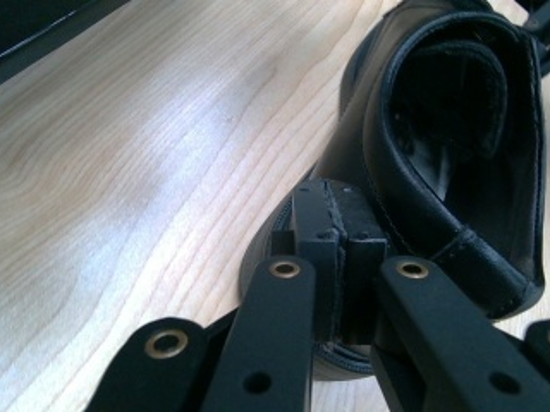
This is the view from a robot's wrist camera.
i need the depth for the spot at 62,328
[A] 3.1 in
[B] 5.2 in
[B] 5.2 in

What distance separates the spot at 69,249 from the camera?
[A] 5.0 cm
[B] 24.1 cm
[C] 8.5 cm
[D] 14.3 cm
[D] 14.3 cm

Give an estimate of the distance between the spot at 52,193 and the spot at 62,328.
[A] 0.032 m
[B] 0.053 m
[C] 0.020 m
[B] 0.053 m

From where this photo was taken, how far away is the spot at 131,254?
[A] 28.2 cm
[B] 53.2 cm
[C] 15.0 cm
[C] 15.0 cm

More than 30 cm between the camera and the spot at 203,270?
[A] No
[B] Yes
[A] No

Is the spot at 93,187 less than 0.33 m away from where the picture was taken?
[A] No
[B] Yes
[B] Yes

